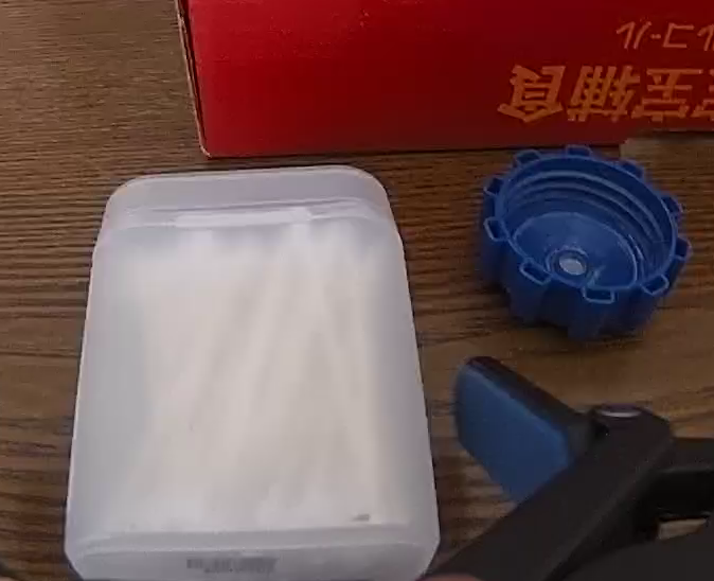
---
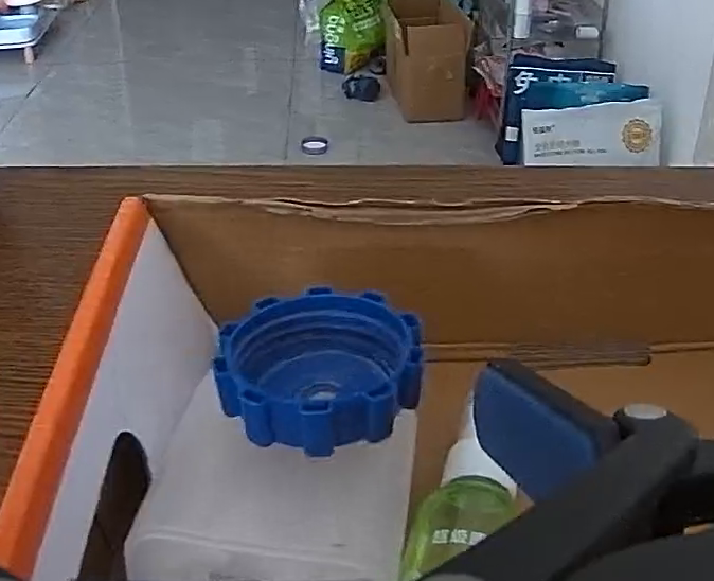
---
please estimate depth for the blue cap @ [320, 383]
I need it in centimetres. 20.4cm
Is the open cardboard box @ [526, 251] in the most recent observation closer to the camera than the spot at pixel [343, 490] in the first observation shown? no
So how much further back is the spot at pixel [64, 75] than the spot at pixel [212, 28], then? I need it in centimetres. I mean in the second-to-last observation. 6.7cm
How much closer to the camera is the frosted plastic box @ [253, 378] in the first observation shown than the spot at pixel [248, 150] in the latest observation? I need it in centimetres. 186.4cm
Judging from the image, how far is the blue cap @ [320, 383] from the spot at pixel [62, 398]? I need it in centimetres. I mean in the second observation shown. 6.5cm
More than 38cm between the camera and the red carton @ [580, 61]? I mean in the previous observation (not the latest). no
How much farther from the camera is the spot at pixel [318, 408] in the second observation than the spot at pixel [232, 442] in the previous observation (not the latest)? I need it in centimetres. 5.4cm
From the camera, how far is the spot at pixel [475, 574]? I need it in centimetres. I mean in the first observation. 7.1cm
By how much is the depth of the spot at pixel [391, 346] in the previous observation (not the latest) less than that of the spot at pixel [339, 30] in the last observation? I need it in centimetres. 211.3cm
